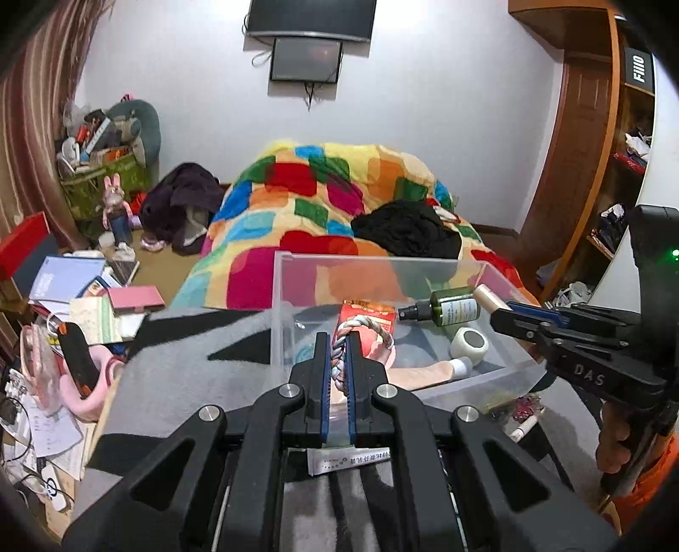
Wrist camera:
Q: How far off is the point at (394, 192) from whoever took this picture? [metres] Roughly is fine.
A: 0.86
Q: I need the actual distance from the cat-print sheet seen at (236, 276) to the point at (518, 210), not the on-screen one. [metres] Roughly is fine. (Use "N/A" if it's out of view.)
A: N/A
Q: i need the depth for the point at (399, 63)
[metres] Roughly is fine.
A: 1.22
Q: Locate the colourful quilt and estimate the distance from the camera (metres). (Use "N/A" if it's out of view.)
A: (322, 199), 0.75 m
